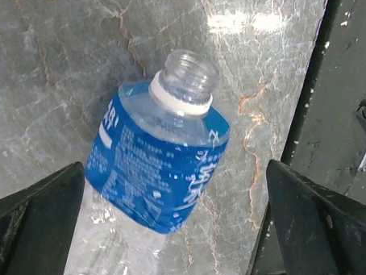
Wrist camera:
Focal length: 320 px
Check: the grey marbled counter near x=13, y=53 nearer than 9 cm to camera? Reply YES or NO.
NO.

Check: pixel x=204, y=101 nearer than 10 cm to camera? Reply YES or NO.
NO.

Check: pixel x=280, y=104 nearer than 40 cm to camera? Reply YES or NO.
YES.

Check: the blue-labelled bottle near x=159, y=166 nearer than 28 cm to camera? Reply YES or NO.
YES.

